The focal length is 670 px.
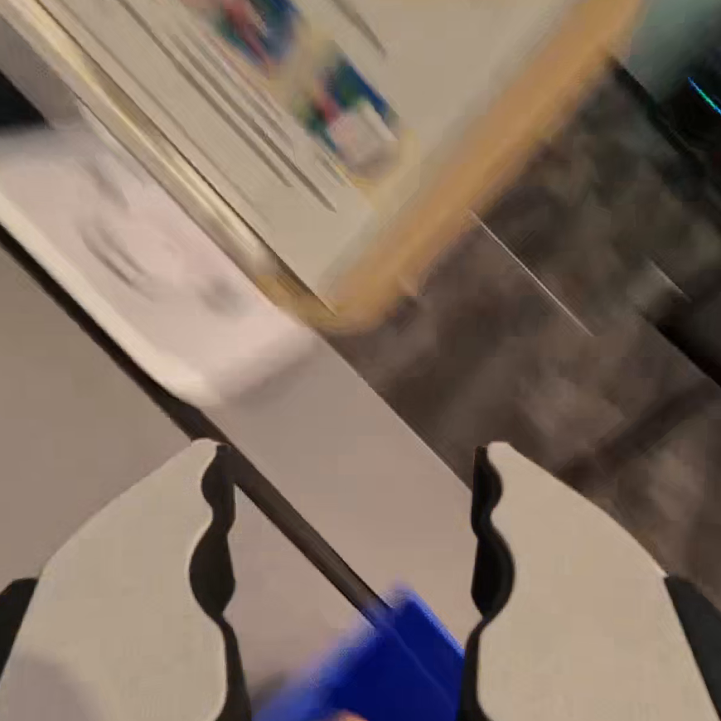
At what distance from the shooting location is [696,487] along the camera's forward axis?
2.41 m

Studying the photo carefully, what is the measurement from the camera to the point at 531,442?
79.32 inches

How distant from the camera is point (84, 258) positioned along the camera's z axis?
48.5 centimetres

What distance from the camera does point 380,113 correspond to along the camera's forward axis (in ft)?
1.14

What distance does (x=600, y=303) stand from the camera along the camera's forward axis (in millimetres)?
3049

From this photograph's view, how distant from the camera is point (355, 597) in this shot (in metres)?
0.42
